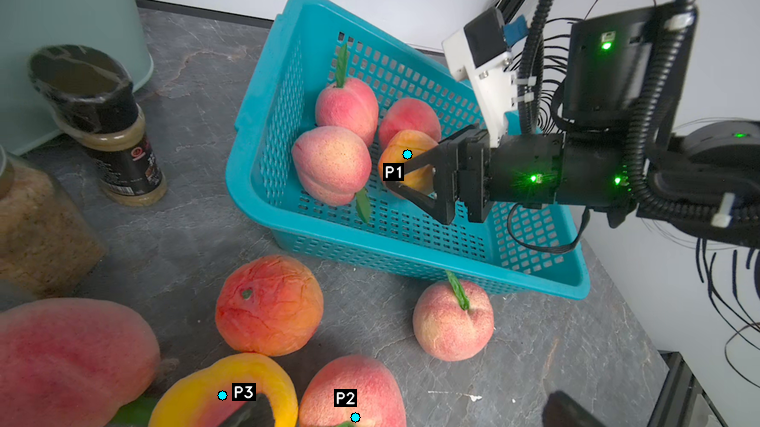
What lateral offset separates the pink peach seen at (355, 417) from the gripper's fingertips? For the pink peach seen at (355, 417): 1.3in to the left.
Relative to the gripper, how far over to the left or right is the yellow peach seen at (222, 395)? 4.1in to the left.
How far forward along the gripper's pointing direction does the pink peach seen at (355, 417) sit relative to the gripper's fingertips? Approx. 2.3in.
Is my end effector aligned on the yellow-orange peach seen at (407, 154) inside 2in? Yes
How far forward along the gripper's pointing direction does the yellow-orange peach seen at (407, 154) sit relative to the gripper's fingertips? 9.0in in the pointing direction.
